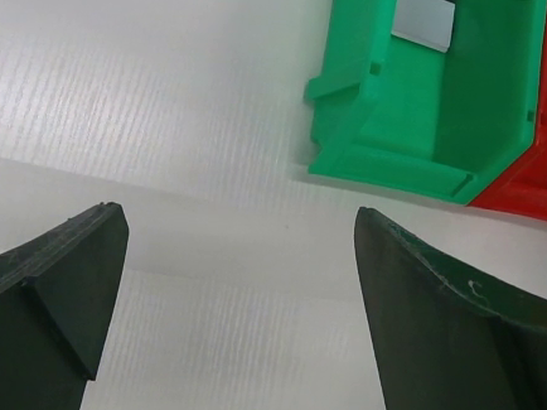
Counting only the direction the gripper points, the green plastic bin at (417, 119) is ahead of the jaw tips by 17.0 cm.
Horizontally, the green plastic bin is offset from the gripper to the right.
